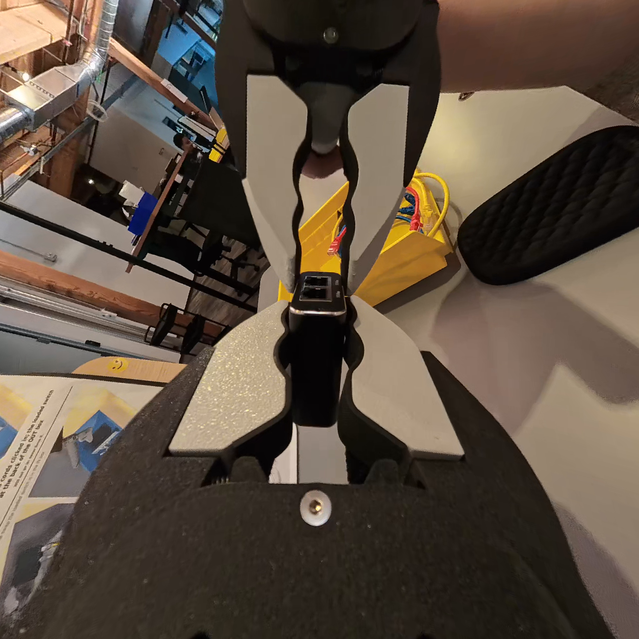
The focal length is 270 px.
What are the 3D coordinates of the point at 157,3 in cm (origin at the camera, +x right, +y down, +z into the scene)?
(-275.0, -536.7, 455.4)

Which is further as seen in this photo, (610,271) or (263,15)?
(610,271)

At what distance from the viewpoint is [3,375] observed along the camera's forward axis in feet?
1.165

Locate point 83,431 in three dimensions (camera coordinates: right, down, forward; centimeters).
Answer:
(-30.2, 14.4, 34.3)

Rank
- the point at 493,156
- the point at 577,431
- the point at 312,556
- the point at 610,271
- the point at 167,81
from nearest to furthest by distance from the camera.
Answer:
the point at 312,556 < the point at 577,431 < the point at 610,271 < the point at 493,156 < the point at 167,81

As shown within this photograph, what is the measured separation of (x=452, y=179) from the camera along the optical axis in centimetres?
43.4

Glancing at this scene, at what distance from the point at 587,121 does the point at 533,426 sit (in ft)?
1.158

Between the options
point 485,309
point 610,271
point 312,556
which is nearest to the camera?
point 312,556

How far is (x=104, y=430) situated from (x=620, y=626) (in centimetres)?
51.6

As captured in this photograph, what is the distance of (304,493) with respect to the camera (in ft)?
0.168

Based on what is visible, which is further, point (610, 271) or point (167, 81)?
point (167, 81)

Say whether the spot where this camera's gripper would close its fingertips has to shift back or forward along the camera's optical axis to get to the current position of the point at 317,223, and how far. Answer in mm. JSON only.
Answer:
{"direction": "forward", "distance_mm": 403}

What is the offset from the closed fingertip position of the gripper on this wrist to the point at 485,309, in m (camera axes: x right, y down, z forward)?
(0.199, -0.004, 0.176)

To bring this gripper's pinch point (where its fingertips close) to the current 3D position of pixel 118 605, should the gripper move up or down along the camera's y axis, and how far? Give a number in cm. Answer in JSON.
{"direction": "down", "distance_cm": 5.0}

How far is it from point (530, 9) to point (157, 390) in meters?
0.555

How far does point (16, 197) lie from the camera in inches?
164.72

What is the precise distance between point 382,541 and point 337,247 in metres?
0.430

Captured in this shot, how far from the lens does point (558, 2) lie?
192 mm

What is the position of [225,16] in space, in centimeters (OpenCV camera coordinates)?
(-3.8, -12.4, 10.9)

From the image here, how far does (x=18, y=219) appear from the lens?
13.444 ft

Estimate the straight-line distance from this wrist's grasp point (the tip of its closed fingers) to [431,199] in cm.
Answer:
34.9

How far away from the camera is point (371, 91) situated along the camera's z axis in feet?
0.378

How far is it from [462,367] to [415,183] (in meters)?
0.281

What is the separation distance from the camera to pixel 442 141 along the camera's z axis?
48.5 cm

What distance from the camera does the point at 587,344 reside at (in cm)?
24.1

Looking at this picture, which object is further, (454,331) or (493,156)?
(493,156)

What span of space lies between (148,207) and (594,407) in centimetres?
258.9
